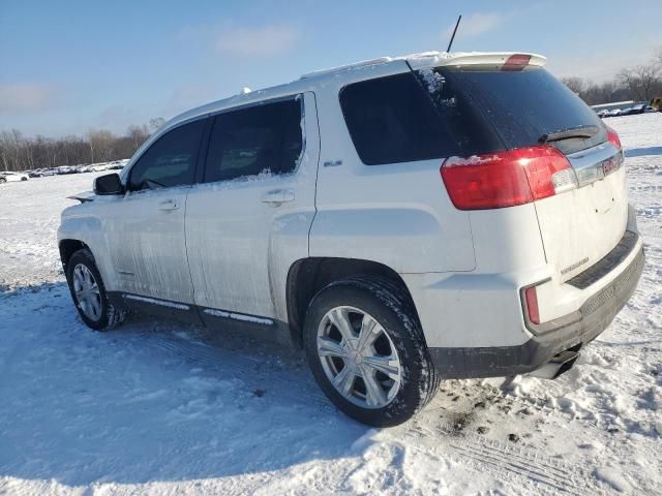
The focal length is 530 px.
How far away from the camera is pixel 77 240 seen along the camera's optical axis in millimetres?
5098

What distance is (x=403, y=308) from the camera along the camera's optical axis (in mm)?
2670

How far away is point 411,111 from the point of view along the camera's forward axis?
2.64 m

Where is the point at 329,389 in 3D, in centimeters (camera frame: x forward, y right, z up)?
(306, -1, -82)

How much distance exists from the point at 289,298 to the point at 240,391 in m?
0.81

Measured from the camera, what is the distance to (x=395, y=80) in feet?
8.94

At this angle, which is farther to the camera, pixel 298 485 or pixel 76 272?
pixel 76 272

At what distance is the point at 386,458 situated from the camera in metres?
2.64

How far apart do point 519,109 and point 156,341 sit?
11.5 feet

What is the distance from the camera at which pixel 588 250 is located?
266 centimetres

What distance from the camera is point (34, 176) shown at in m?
61.8

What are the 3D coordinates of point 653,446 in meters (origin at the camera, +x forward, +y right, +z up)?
(2.53, 1.55, -0.96)

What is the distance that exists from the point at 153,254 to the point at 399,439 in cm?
241

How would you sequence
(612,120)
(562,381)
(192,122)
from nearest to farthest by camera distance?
(562,381), (192,122), (612,120)

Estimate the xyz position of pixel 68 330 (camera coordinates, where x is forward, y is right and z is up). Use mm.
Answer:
(5133, -2553, -801)

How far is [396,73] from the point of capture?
2723 mm

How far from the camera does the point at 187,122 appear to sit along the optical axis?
157 inches

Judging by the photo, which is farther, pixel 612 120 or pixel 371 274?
pixel 612 120

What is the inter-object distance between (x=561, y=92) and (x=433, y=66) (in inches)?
36.9

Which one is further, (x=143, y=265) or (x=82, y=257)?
(x=82, y=257)

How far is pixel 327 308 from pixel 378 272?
13.6 inches

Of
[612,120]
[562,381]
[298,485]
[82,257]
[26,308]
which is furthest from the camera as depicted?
[612,120]

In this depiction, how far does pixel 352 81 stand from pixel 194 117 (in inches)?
60.0
